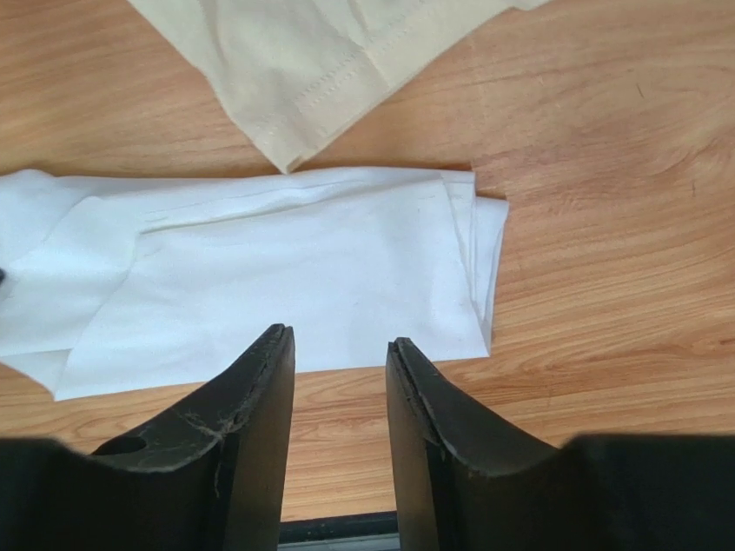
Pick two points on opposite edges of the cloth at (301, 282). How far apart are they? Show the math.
Real span ~ 20.2 cm
Endpoints: (1, 285), (494, 281)
Span in the image = sqrt((494 - 1)**2 + (285 - 281)**2) = 493 px
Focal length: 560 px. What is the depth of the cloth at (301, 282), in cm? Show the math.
Depth = focal length * real span / span in the image = 560 * 20.2 / 493 = 22.9 cm
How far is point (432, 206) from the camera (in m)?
0.205
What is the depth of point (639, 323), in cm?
22.3
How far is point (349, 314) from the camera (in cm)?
23.1
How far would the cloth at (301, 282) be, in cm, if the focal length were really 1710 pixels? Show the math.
Depth = focal length * real span / span in the image = 1710 * 20.2 / 493 = 70.1 cm
